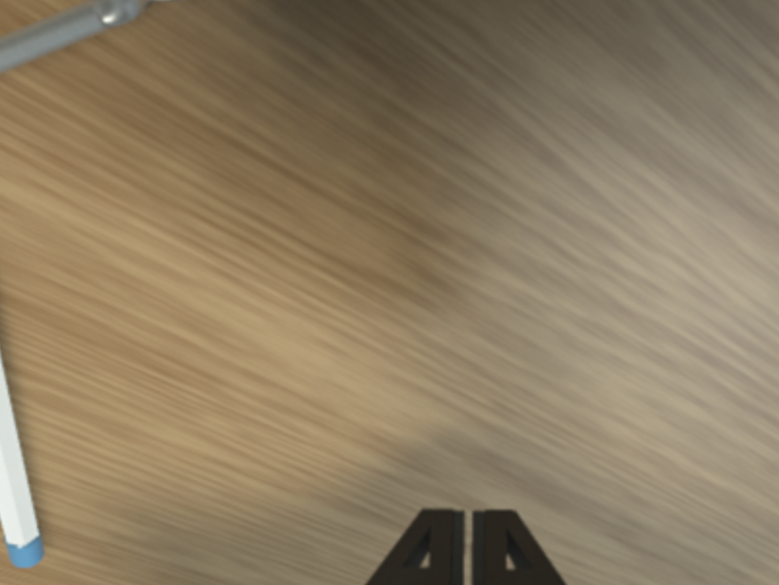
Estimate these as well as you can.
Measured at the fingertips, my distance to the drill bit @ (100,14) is 8.7 cm.
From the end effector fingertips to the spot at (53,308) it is 8.0 cm.
